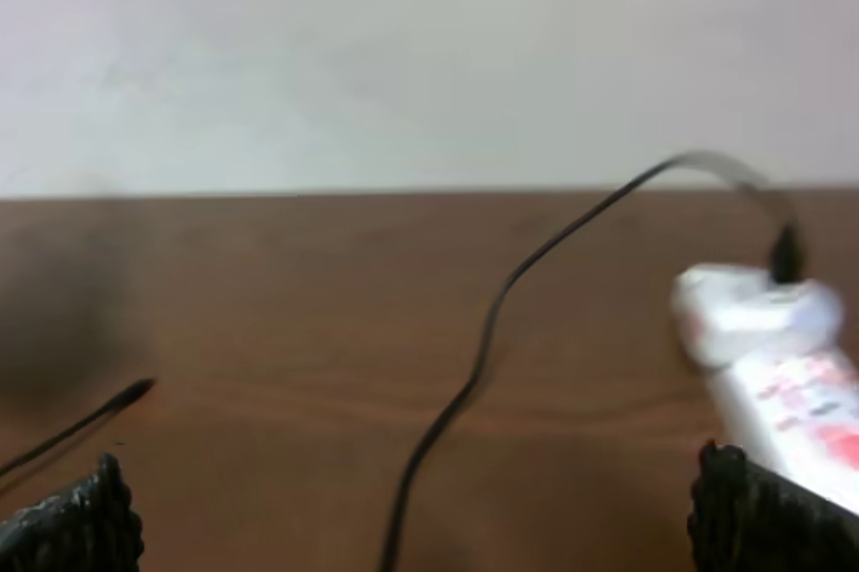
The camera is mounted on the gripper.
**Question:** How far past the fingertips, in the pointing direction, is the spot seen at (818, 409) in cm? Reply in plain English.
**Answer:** Looking down the gripper's axis, the fingertips are behind the spot seen at (818, 409) by 16 centimetres.

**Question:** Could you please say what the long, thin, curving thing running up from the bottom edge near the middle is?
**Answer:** It is a cable.

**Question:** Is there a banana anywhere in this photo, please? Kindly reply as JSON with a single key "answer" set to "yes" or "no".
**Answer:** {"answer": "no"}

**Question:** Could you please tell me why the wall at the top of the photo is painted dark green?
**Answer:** The wall at the top isn't dark green; it is a pale whitish grey.

